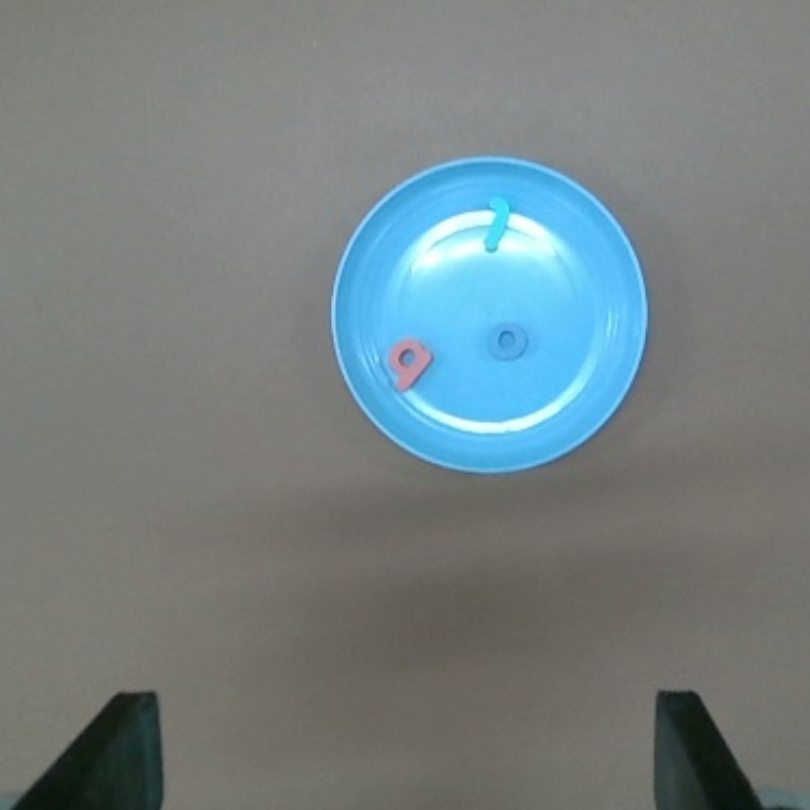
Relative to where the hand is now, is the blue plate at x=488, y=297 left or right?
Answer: Right
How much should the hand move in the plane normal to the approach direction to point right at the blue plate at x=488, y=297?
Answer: Right by 0.025 metres, up by 0.090 metres
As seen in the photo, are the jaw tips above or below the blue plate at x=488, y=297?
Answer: Below
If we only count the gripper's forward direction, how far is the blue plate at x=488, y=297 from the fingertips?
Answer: Approximately 0.389 metres
